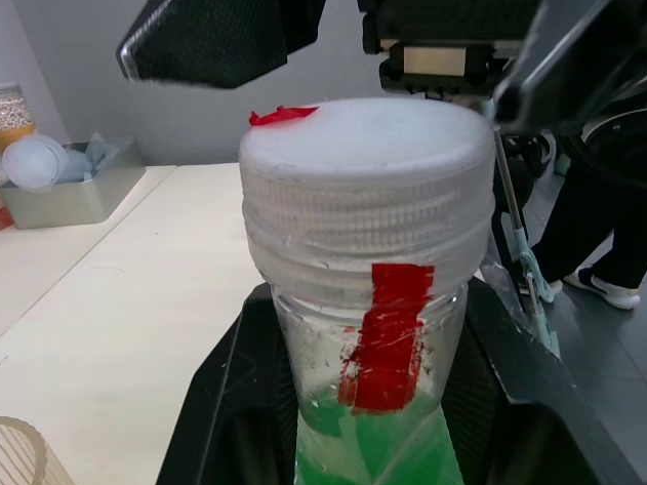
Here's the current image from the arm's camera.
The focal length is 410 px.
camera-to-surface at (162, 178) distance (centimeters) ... 58
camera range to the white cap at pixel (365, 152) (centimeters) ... 5
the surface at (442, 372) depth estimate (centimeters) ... 7
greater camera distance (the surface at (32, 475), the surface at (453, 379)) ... surface at (32, 475)
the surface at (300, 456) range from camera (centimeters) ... 8
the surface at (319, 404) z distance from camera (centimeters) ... 7
